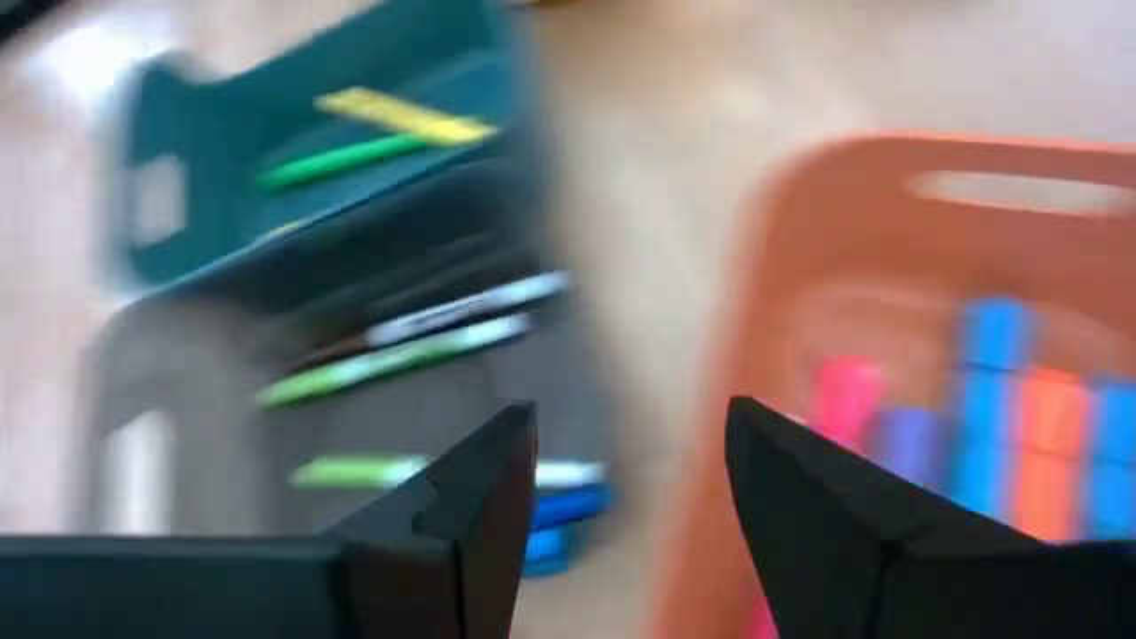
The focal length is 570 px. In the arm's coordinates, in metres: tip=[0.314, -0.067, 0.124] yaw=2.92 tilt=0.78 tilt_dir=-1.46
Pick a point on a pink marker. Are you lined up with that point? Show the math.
Pink marker: at (849, 380)
Spot straight below the gripper: (696, 482)
Offset right in the picture ≈ 0.060 m
Offset up in the picture ≈ 0.035 m
Picture right, in the arm's axes = (cos(yaw), sin(yaw)) = (cos(2.92), sin(2.92)) = (-0.976, 0.220)
Picture up, in the arm's axes = (-sin(yaw), cos(yaw)) = (-0.220, -0.976)
Move = offset right × picture right + offset up × picture up = 0.060 × (-0.976, 0.220) + 0.035 × (-0.220, -0.976) = (-0.066, -0.021) m
Goal = tip + move = (0.314, -0.067) + (-0.066, -0.021) = (0.248, -0.088) m
Length of the move = √((-0.066)² + (-0.021)²) = 0.069 m
Lined up (within 0.02 m)? 0.069 ≥ 0.02, so no
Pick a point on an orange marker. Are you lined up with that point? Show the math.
Orange marker: at (1051, 425)
Spot straight below the gripper: (696, 482)
Offset right in the picture ≈ 0.121 m
Offset up in the picture ≈ 0.015 m
Picture right, in the arm's axes = (cos(yaw), sin(yaw)) = (cos(2.92), sin(2.92)) = (-0.976, 0.220)
Picture up, in the arm's axes = (-sin(yaw), cos(yaw)) = (-0.220, -0.976)
Move = offset right × picture right + offset up × picture up = 0.121 × (-0.976, 0.220) + 0.015 × (-0.220, -0.976) = (-0.121, 0.012) m
Goal = tip + move = (0.314, -0.067) + (-0.121, 0.012) = (0.193, -0.055) m
Length of the move = √((-0.121)² + 0.012²) = 0.122 m
Lined up (within 0.02 m)? 0.122 ≥ 0.02, so no
